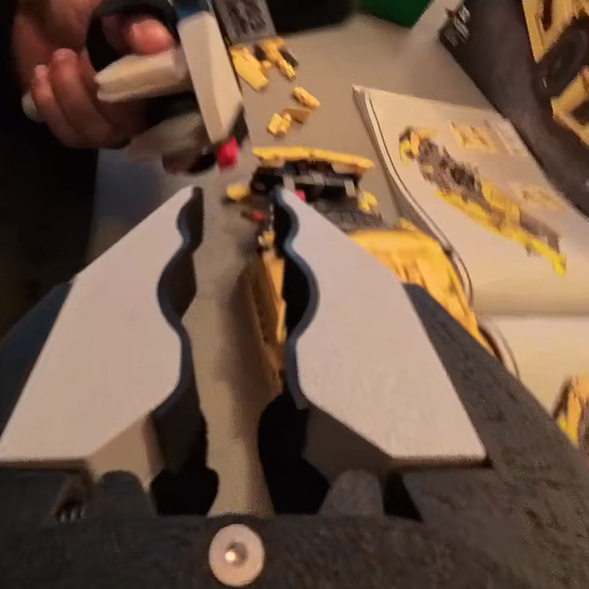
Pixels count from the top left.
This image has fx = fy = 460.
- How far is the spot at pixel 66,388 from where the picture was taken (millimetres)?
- 71 mm
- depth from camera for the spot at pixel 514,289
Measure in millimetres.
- 340 mm
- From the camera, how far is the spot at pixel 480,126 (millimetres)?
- 494 mm
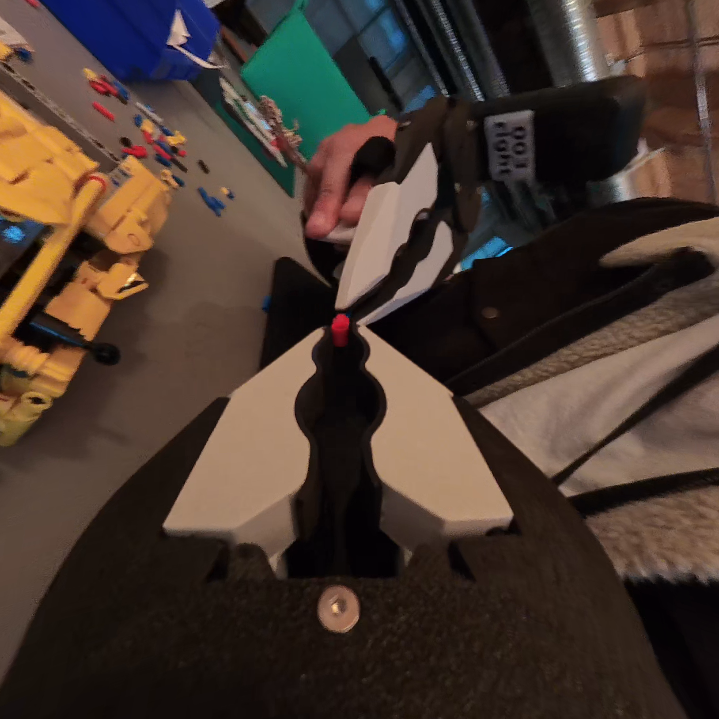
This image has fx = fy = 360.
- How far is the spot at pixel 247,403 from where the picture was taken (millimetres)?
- 92 mm
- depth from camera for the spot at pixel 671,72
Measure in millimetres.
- 3327 mm
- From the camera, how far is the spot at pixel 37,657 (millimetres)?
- 46 mm
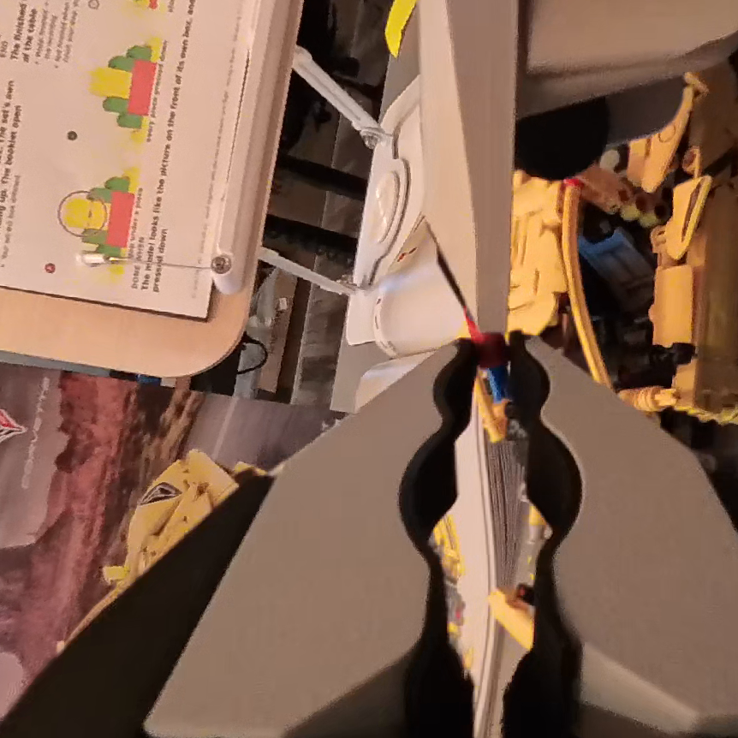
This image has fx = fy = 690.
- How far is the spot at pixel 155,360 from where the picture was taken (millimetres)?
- 487 mm
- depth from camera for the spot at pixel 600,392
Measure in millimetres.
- 107 mm
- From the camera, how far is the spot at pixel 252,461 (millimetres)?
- 512 mm
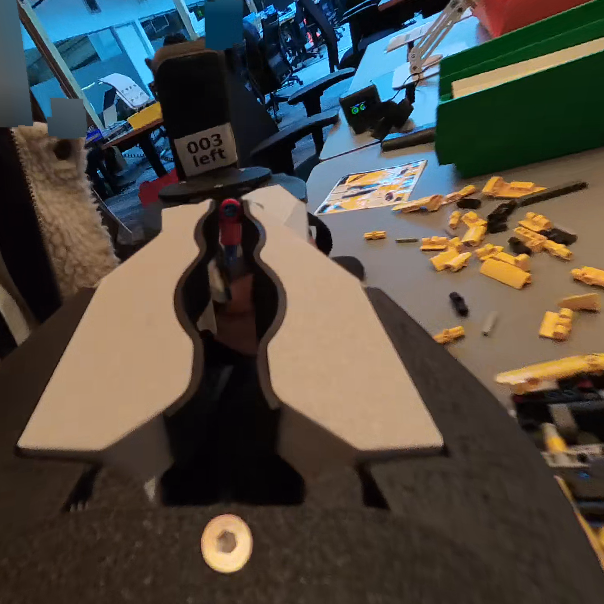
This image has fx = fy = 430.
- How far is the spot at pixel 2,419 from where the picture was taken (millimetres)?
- 64 mm
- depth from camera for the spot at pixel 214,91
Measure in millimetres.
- 242 mm
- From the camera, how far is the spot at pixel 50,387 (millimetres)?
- 69 mm
